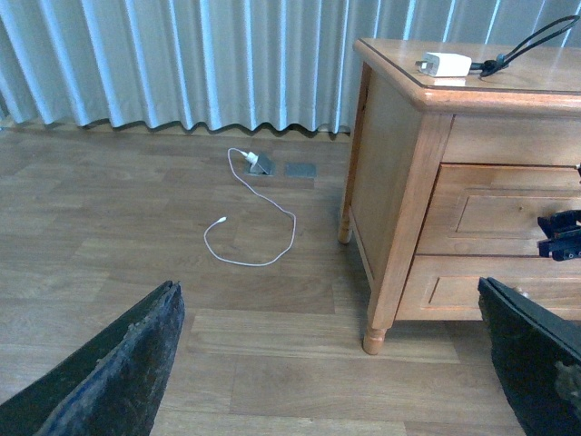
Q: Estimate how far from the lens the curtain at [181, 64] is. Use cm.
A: 153.7 cm
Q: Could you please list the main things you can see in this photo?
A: I can see a wooden cabinet with drawers, a pale curtain, a white cable on a wood-look floor, a small white object and a black cable on the cabinet, and dark gripper fingers at the edges.
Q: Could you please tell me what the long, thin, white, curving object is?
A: It appears to be a white cable or cord.
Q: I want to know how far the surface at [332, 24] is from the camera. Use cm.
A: 150.8 cm
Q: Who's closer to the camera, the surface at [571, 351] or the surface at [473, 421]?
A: The surface at [571, 351]
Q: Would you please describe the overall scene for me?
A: This is an indoor view of a room with a greyish-brown wood-look floor and a pale, pleated curtain along the back. A wooden piece of furniture with drawers stands on the right, with a few small items on top, and a thin cord lies on the floor. Dark gripper fingers reach in from the lower left and right.
